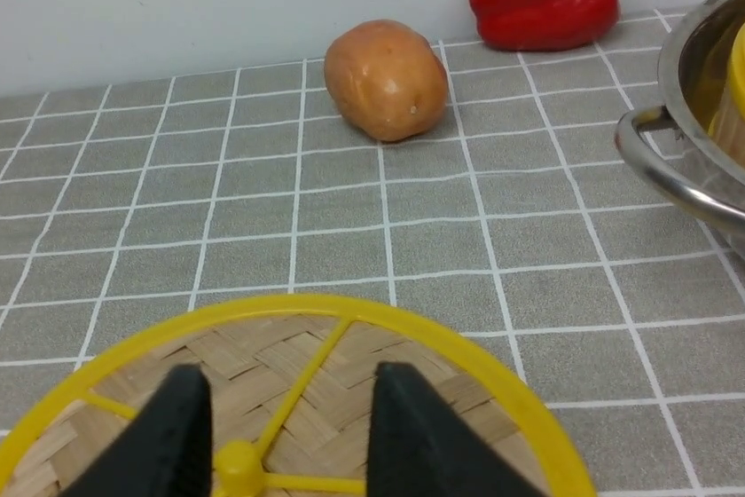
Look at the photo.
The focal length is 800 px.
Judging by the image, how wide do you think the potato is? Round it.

Roughly 6 centimeters.

